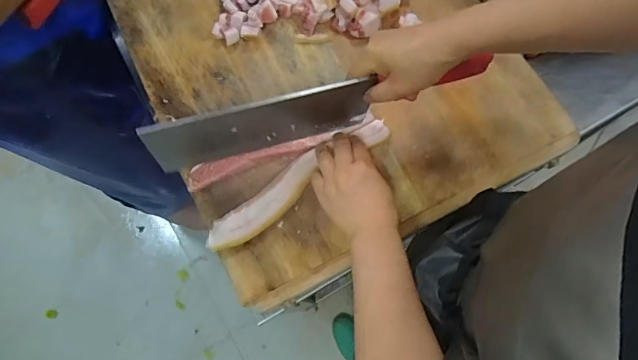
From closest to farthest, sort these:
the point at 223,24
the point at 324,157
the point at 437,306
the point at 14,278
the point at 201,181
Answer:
the point at 437,306
the point at 324,157
the point at 201,181
the point at 223,24
the point at 14,278

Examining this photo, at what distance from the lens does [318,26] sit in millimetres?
580

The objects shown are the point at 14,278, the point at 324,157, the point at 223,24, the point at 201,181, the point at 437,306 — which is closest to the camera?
the point at 437,306

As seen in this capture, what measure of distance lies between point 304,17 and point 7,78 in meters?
0.374

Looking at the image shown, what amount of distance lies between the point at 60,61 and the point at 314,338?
965 millimetres

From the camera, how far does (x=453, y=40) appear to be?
366 millimetres

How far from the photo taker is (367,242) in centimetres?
39.7

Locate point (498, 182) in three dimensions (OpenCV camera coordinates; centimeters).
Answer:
(21.6, 0.2, 51.5)

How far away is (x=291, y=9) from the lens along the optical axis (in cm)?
56.9

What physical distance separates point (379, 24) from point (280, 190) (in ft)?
0.846

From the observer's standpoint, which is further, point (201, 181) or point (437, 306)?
point (201, 181)

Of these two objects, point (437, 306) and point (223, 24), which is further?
point (223, 24)

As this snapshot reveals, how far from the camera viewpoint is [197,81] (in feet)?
1.838

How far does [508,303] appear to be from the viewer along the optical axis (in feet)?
0.746

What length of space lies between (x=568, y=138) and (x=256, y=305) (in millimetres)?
420

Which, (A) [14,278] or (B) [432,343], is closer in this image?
(B) [432,343]

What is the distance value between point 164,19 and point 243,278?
0.376 metres

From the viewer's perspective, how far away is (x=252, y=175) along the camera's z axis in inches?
20.60

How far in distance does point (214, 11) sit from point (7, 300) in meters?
1.191

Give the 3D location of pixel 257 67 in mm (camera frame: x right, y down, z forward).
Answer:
(-83, -151, 574)

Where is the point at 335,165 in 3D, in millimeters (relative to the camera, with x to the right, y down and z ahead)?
(17, -16, 452)

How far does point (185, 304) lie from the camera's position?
4.133 feet

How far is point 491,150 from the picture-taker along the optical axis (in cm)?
52.4
